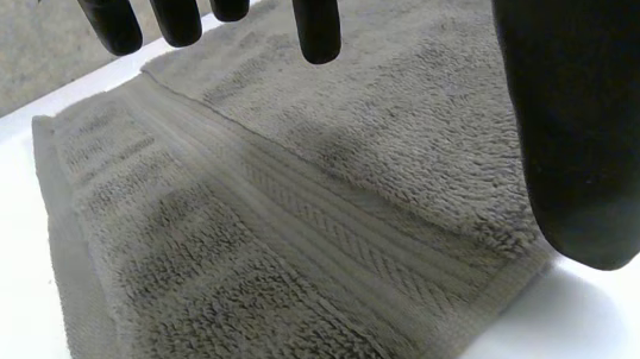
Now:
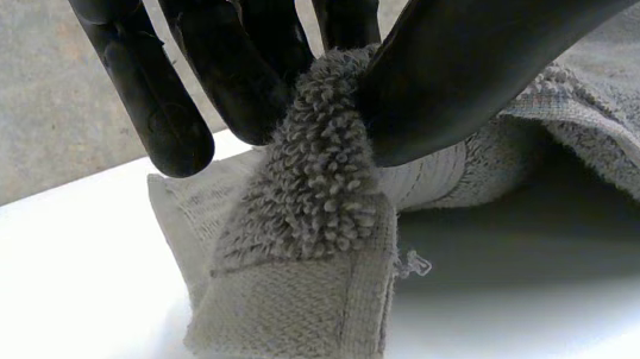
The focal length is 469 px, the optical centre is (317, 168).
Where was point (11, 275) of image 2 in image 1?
out of view
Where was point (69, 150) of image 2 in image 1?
out of view
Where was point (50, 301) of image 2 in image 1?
out of view
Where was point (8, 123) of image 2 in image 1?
out of view
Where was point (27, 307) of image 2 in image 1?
out of view
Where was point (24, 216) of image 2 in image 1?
out of view
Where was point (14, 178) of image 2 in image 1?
out of view
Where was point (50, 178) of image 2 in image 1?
out of view
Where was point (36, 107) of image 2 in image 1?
out of view
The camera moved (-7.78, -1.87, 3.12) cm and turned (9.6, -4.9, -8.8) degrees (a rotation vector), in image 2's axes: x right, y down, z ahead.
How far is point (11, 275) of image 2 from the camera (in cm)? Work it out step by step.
Same point in image 1: out of view, so can't triangulate
Estimated depth ~ 36.0 cm
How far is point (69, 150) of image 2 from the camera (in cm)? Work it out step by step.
Same point in image 1: out of view, so can't triangulate
Estimated depth ~ 54.8 cm
